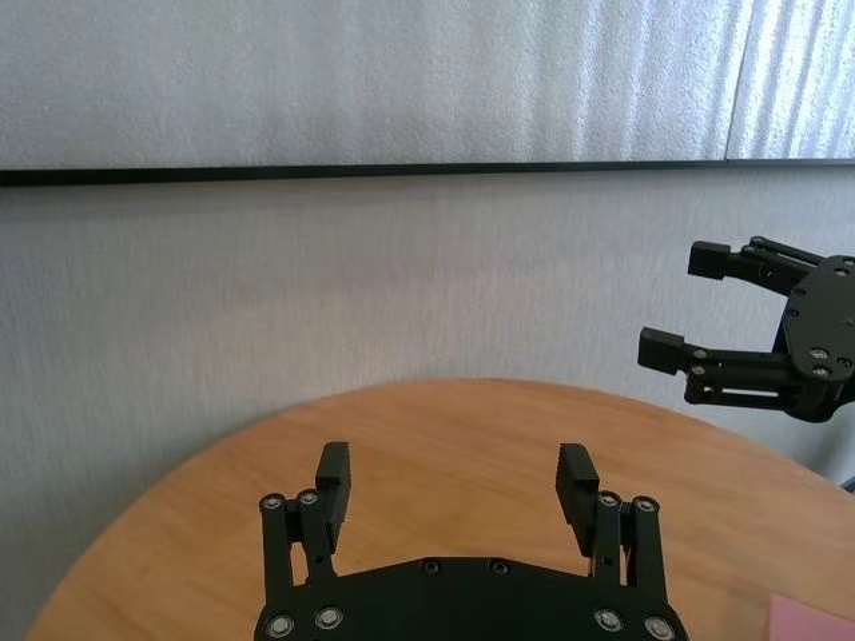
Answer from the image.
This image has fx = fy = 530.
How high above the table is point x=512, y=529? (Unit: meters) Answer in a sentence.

Its height is 0.000m.

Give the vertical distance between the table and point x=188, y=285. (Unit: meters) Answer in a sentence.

It's 0.146m up.

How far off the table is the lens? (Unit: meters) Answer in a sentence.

The camera is at 0.269m.

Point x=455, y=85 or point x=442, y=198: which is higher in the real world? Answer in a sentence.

Point x=455, y=85 is higher.

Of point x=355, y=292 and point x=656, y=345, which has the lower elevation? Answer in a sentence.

Point x=355, y=292 is lower.

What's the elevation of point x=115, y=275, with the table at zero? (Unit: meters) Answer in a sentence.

It's 0.162m up.

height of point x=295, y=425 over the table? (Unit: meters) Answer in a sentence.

It's 0.000m up.

